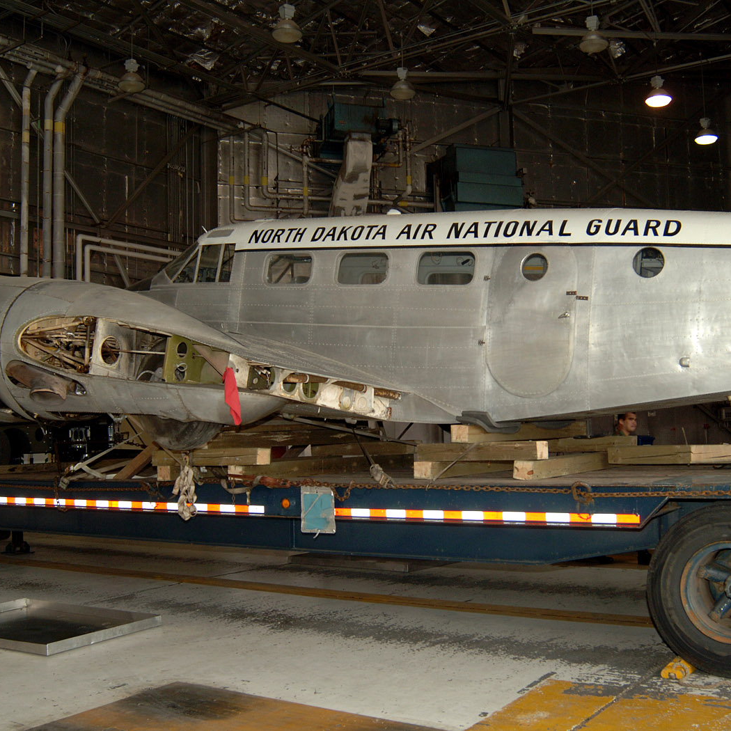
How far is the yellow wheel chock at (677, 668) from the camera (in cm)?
595.3
